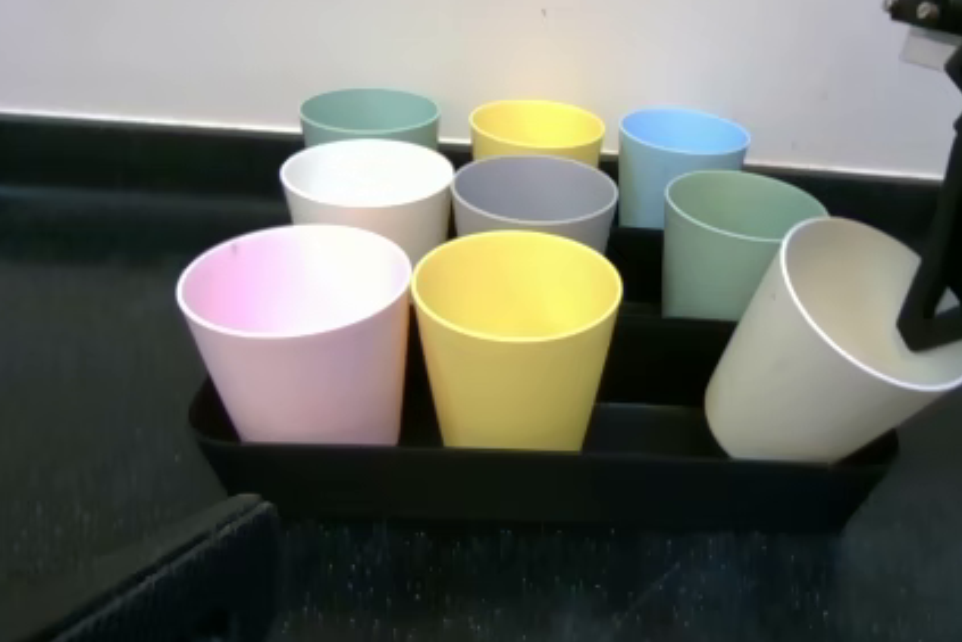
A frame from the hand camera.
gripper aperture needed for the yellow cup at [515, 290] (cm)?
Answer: Around 6.2 cm.
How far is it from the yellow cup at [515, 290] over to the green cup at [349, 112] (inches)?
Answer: Around 7.7 in.
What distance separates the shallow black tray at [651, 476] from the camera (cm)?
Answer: Around 26.7 cm.
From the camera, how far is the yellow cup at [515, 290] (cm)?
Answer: Around 29.4 cm.
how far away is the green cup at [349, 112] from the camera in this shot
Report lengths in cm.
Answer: Around 41.8 cm.
